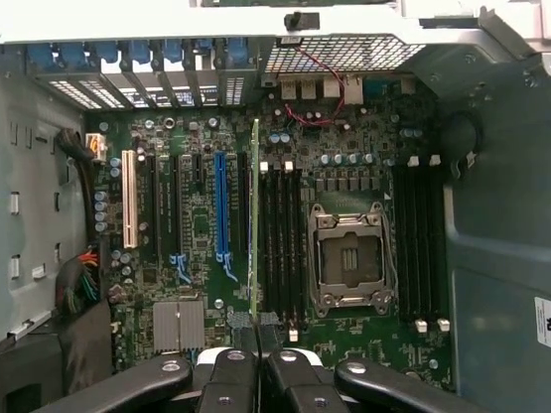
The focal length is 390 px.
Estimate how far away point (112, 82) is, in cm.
27.5
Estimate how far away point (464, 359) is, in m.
0.34
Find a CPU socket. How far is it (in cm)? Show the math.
Location: (346, 246)
Edge pixels: (348, 214), (351, 306)
Apparent span = sqrt((351 - 348)^2 + (306 - 214)^2) = 92 px
Physical span ≈ 8.2 cm
Distance = focal length * physical span / apparent span = 390 * 8.2 / 92 = 34.8 cm
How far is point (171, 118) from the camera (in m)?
0.36
